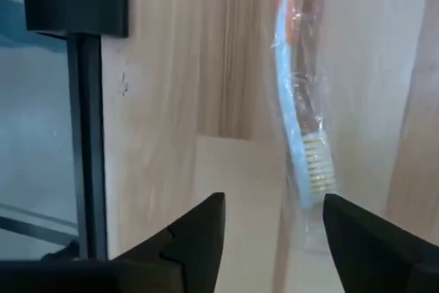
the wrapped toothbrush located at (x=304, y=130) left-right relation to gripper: Right.
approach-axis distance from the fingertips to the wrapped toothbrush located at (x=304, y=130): 0.019 m.
